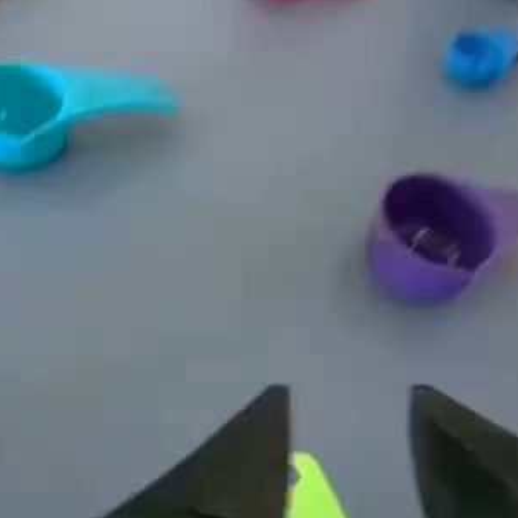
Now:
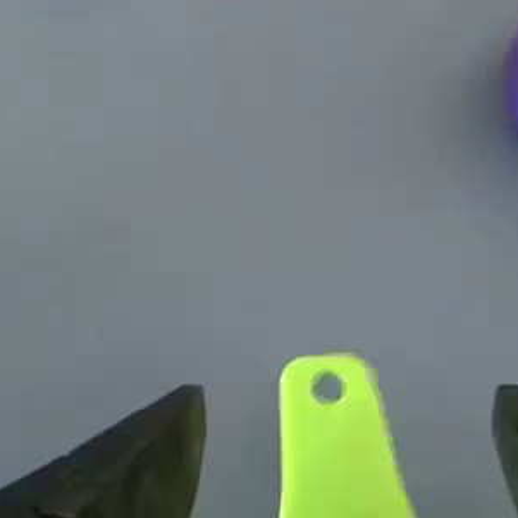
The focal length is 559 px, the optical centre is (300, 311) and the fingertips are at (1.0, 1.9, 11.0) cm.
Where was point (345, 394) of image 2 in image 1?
[299, 476]
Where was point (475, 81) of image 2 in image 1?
[350, 258]
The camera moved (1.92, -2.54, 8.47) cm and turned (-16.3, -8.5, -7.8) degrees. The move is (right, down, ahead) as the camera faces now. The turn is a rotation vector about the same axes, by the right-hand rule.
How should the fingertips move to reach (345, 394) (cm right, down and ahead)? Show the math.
In image 1: (299, 476)
Lens distortion: small
Corrected for the turn = (299, 476) rotated by (16.3, 8.5, 7.8) degrees = (370, 317)
Shift in y = 317 - 394 = -77 px
Pixels from centre = 317 - 311 = 6 px
Depth = (focal length · move down - pixels from centre · move ahead) / shift = (559 · (-2.54) - 6 · 8.47) / (-77) = (-1419.86 - 50.82) / (-77) = -1470.68 / (-77) = 19.1 cm
Right of the camera = (x - centre x) · depth / focal length = (345 - 300) · 19.1 / 559 = 1.5 cm
Down from the camera = (y - centre y) · depth / focal length = (394 - 311) · 19.1 / 559 = 2.8 cm
Offset = (right, down, depth) - fingertips = (1.5, 2.8, 19.1) - (1.0, 1.9, 11.0) = (0.5, 0.9, 8.1) cm
Would the fingertips close on that exact spot? no
